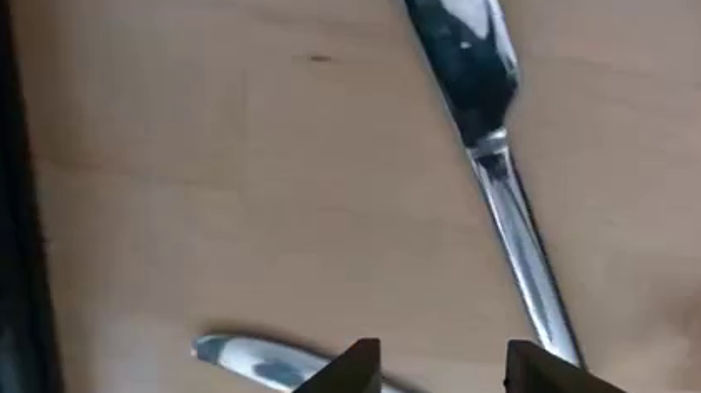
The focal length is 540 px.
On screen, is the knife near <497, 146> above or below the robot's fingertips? above
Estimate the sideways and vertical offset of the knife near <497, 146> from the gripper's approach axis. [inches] 0.9 to the right, 1.5 up
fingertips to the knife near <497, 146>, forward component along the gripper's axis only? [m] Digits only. 0.049
